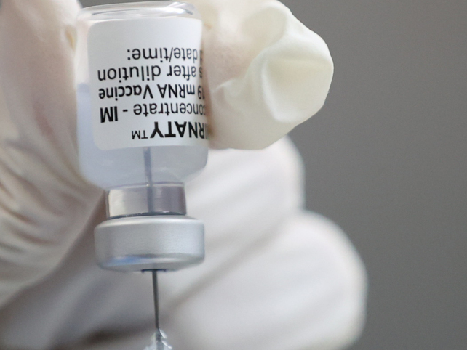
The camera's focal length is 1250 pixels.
[INFO] the glass vial at (142, 128) overall length: 3.4 centimetres
[INFO] the vial neck at (146, 200) overall length: 1.1 centimetres
[INFO] the glass vial at (142, 128) distance to camera: 15.9 centimetres
